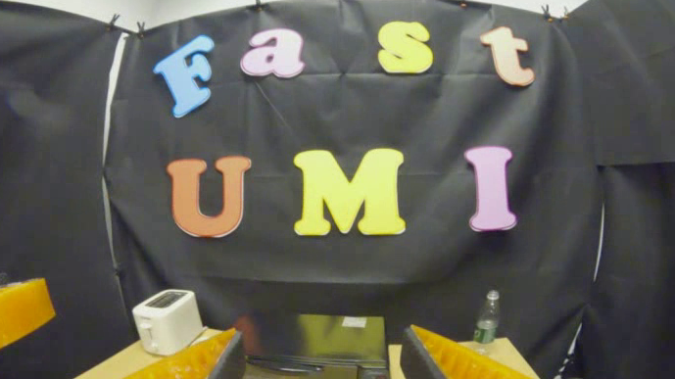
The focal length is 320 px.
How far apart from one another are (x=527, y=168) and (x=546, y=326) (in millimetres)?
667

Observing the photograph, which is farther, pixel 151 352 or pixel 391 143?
pixel 391 143

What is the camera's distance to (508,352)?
2.288 feet

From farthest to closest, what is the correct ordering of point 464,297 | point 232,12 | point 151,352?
point 232,12
point 464,297
point 151,352

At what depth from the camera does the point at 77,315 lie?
728 millimetres

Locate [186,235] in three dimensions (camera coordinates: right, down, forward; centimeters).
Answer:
(-50.6, 17.0, 97.0)

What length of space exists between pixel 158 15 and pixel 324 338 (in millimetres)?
1527

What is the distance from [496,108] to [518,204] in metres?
0.391

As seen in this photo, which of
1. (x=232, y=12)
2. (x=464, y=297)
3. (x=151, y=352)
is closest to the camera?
(x=151, y=352)

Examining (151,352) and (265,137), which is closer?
(151,352)

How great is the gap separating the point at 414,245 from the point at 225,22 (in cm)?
118.2

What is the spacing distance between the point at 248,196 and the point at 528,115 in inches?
40.78

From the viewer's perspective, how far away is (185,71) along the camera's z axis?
985 millimetres

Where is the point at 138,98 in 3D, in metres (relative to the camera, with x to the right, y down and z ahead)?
(-0.724, -0.401, 0.962)

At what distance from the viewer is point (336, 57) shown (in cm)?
106.0

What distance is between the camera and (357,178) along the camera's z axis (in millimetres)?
1001

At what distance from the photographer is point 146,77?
97.5 cm

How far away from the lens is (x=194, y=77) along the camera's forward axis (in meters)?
1.004

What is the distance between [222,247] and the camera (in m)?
0.967

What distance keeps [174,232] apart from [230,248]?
21.2cm

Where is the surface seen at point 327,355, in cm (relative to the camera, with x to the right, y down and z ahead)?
(-1.3, 32.6, 48.4)

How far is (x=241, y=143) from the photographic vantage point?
102.0 cm

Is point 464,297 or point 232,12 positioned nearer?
point 464,297
